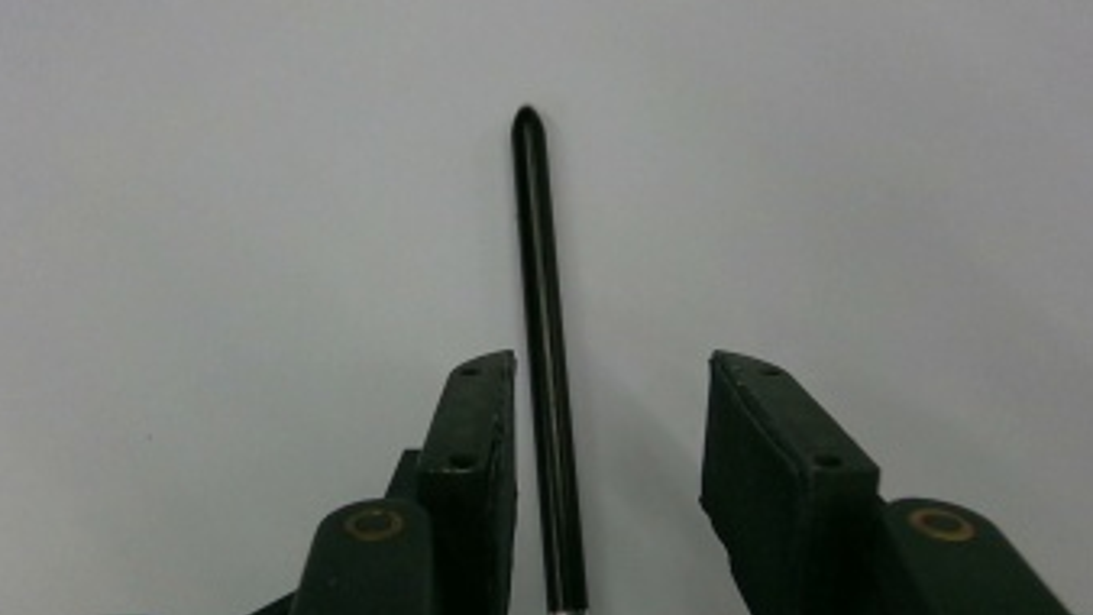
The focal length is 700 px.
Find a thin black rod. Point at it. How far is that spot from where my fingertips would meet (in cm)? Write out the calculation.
Where the fingertips would meet: pixel (606, 419), depth ≈ 11.2 cm
Thin black rod: pixel (564, 568), depth ≈ 12.7 cm
Forward = object depth - fingertip depth = 12.7 - 11.2 = 1.5 cm
Right of the fingertips ≈ -0.6 cm
Down from the fingertips ≈ 2.8 cm
Straight-line distance = √(forward² + right² + down²) = √(1.5² + (-0.6)² + 2.8²) = 3.2 cm
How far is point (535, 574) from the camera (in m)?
0.13
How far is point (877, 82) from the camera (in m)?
0.15
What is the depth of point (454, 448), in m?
0.08
